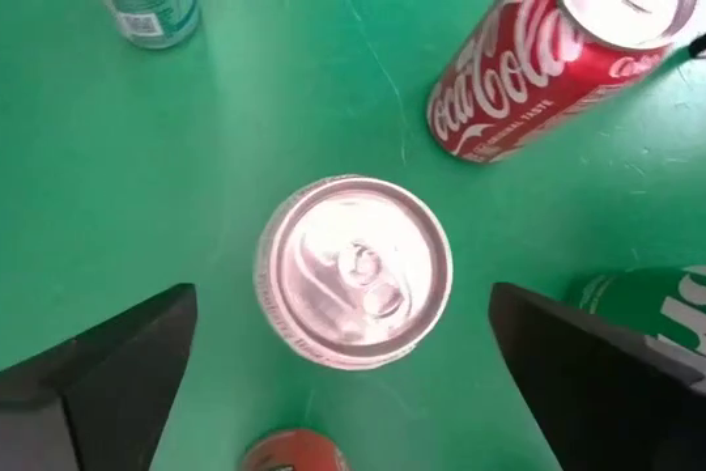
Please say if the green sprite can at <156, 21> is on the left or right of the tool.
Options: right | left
left

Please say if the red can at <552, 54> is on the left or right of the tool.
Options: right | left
right

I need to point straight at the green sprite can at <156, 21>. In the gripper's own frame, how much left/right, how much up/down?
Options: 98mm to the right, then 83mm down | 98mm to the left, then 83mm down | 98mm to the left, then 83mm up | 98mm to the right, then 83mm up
98mm to the left, then 83mm up

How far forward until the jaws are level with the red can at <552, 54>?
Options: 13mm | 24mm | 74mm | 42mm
74mm

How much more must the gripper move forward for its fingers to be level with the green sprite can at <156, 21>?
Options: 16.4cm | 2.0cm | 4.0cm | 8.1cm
16.4cm

